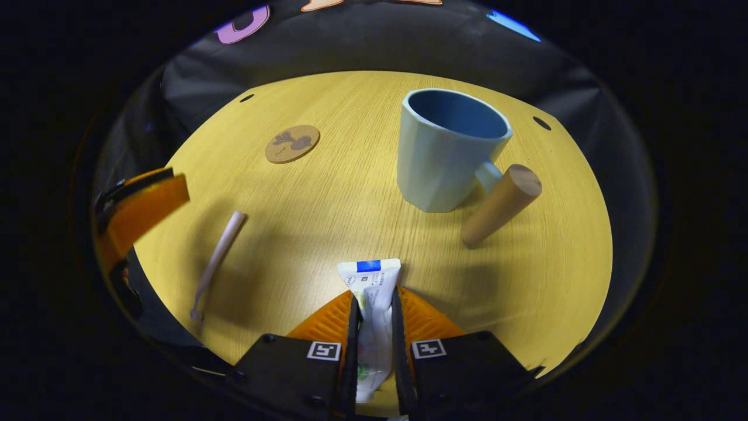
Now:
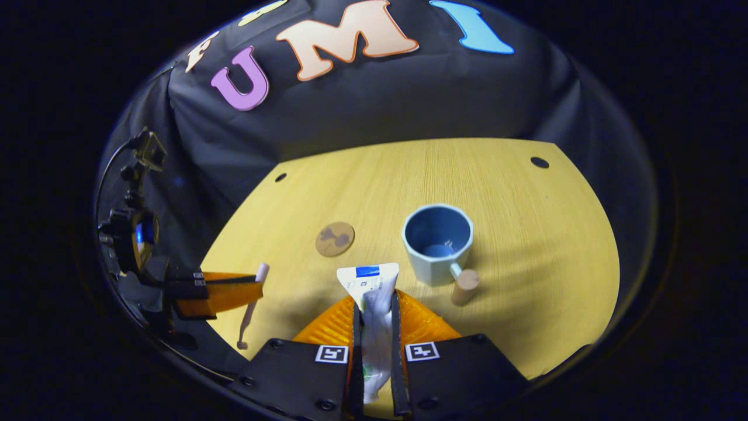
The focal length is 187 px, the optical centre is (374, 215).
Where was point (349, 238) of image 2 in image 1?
[311, 141]
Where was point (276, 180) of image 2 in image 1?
[241, 101]
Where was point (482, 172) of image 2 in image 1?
hidden
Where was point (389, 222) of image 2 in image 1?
[367, 128]
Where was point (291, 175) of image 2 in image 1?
[259, 94]
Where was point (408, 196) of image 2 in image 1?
[394, 109]
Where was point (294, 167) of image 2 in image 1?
[264, 88]
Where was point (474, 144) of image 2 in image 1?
[473, 89]
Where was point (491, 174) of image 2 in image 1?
hidden
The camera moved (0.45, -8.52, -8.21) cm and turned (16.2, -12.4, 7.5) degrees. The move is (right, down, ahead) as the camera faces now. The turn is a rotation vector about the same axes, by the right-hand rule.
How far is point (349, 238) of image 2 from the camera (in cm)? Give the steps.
Match in image 1: (311, 141)
Lens distortion: too large to triangulate
Estimated depth ≈ 35.1 cm
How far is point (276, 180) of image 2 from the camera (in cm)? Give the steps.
Match in image 1: (241, 101)
Lens distortion: too large to triangulate
Estimated depth ≈ 66.2 cm
